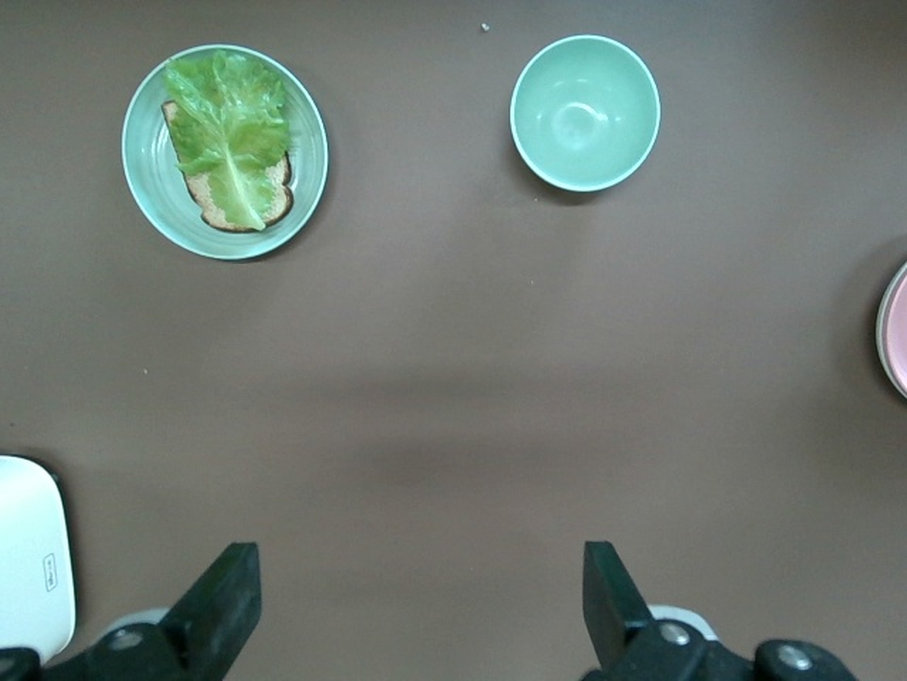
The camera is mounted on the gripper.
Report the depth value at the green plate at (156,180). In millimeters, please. about 539mm
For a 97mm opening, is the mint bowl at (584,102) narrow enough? nope
